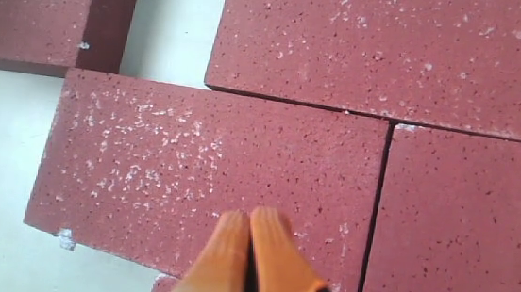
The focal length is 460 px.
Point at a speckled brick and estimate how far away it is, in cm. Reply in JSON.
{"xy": [191, 160], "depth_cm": 30.4}
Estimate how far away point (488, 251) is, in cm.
23.4
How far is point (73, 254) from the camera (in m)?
0.38
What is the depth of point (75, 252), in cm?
38.1
